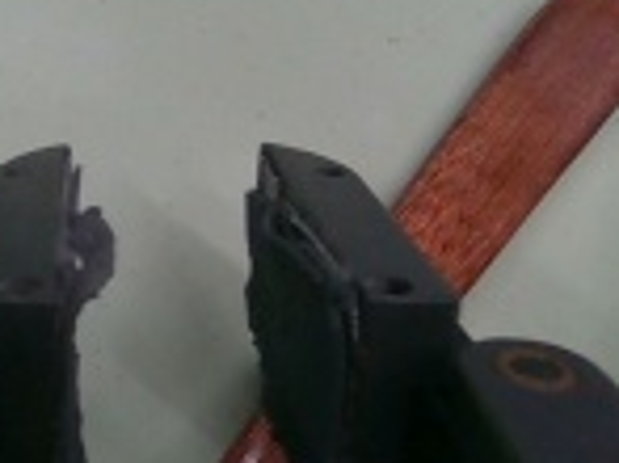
point <444, 359> ↔ point <170, 385> distance (cm)	5.3
point <292, 423> vs point <132, 431> farther	point <132, 431>
true distance point <132, 431> to point <120, 364> (cm)	0.9
